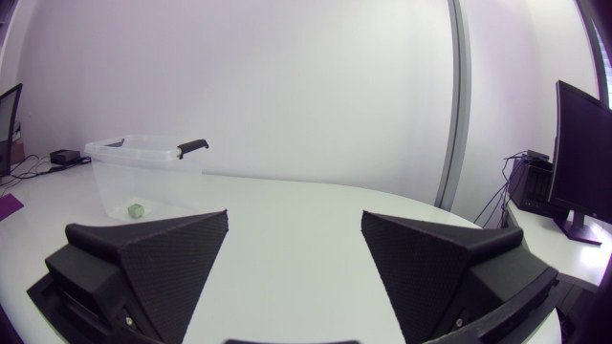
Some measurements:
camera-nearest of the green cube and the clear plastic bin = The clear plastic bin.
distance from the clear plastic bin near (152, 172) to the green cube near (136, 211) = 15 centimeters.
